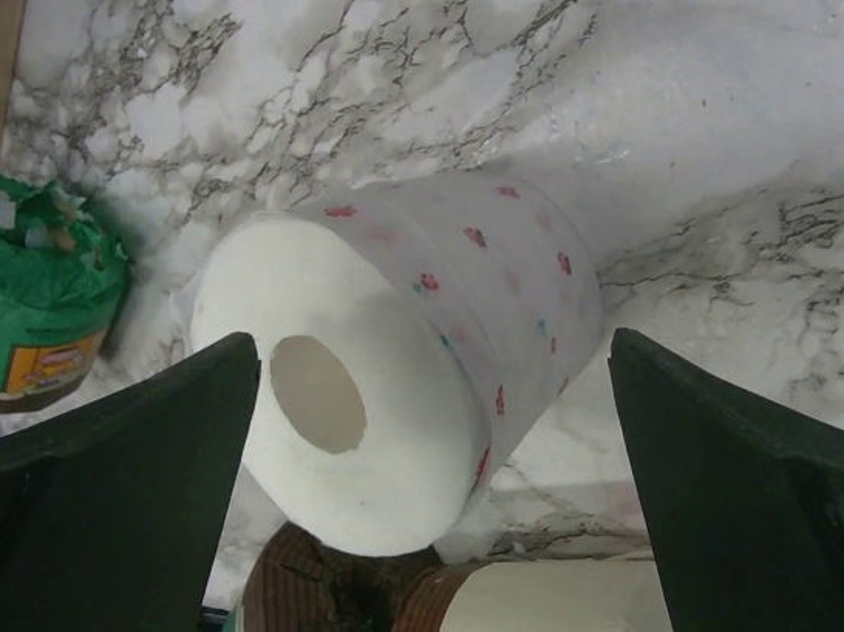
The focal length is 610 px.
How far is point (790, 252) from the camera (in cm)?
21.1
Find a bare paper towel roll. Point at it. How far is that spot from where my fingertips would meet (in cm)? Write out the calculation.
Where the fingertips would meet: at (432, 344), depth ~ 14.9 cm
Bare paper towel roll: at (419, 314), depth ~ 16.0 cm
Forward = object depth - fingertip depth = 16.0 - 14.9 = 1.1 cm
Right of the fingertips ~ -0.4 cm
Down from the fingertips ~ -0.7 cm
Distance = sqrt(forward**2 + right**2 + down**2) = sqrt(1.1**2 + (-0.4)**2 + (-0.7)**2) = 1.4 cm
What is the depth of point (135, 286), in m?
0.43
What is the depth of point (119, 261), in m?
0.40
